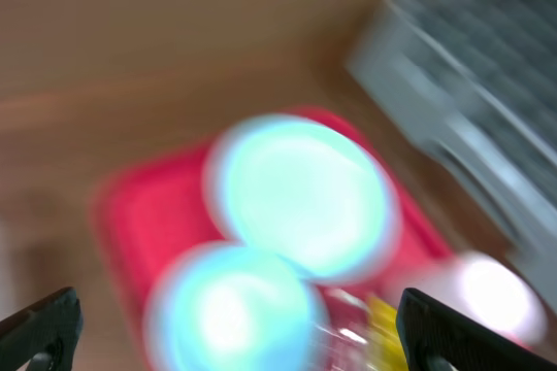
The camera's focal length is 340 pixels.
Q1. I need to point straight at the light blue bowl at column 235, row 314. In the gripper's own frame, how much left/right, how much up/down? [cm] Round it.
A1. The gripper should go 1 centimeter left and 15 centimeters down.

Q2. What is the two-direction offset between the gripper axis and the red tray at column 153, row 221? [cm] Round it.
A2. To line the gripper up with the red tray at column 153, row 221 in its own frame, it should move 9 centimeters left and 10 centimeters down.

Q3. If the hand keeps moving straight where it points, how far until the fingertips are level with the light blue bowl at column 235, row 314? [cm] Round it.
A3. That'd be 14 centimeters.

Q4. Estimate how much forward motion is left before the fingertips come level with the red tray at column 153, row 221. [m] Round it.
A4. Still 0.20 meters.

